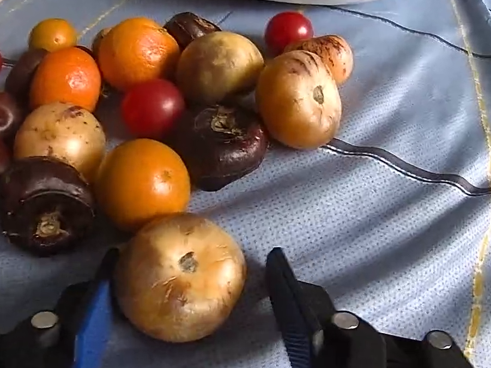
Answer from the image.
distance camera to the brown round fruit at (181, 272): 9.7 cm.
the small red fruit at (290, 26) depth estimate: 18.9 cm.
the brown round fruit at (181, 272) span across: 3.9 cm.
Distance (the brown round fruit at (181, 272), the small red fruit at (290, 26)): 16.3 cm.
